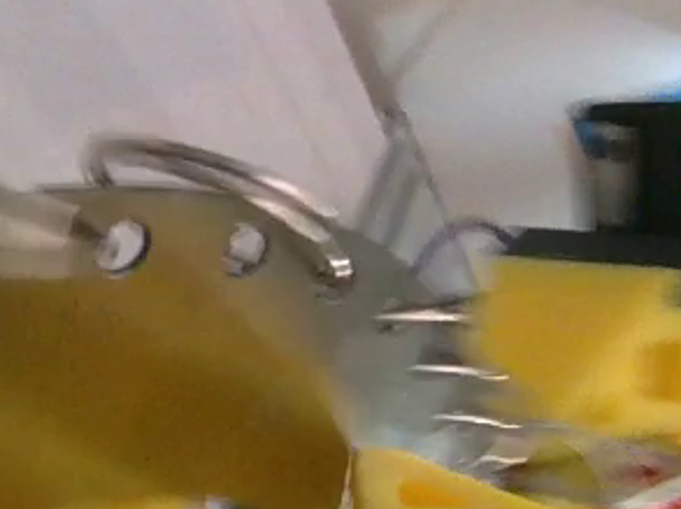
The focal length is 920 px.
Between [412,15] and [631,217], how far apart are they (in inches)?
21.06

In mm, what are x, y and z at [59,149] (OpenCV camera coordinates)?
(-112, -42, 354)

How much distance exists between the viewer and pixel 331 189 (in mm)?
586

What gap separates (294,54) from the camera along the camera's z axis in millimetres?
576

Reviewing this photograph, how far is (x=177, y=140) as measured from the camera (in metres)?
0.434

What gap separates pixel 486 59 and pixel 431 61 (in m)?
0.044

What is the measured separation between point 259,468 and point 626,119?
0.457ft

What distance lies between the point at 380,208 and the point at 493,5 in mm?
183

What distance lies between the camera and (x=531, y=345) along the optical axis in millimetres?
146

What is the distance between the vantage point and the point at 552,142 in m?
0.742

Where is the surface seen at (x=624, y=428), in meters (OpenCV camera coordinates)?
(0.042, 0.025, 0.143)

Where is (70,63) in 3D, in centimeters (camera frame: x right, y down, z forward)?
(-11.3, -8.0, 37.0)

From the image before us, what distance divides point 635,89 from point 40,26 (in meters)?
0.491

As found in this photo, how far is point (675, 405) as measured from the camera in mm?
147

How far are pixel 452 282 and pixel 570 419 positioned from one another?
63.3 cm

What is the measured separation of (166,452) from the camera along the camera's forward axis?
8.6cm

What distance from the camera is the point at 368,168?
2.142 feet

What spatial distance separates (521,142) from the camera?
0.750m

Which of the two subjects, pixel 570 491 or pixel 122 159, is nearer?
pixel 570 491
